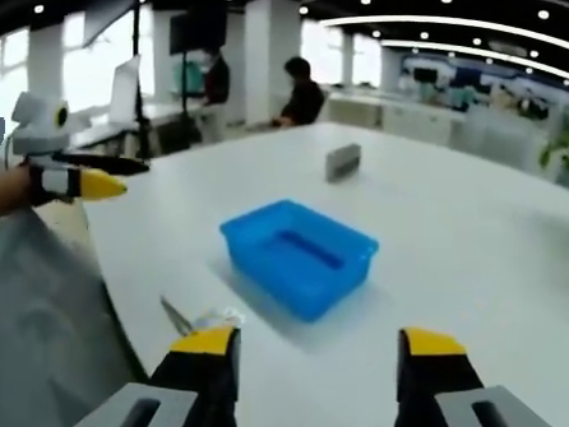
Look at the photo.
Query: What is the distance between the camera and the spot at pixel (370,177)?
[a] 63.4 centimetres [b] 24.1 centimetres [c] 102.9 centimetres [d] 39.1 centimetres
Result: [a] 63.4 centimetres
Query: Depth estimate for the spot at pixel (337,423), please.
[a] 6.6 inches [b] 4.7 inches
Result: [a] 6.6 inches
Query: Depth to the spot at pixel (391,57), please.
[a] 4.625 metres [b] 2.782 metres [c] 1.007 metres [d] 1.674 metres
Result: [a] 4.625 metres
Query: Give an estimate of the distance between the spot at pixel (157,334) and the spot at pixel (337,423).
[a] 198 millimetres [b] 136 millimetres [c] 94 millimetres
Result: [a] 198 millimetres
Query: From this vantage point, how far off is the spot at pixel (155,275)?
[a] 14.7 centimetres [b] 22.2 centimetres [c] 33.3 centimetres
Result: [c] 33.3 centimetres
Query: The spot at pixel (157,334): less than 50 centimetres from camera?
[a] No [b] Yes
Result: [b] Yes
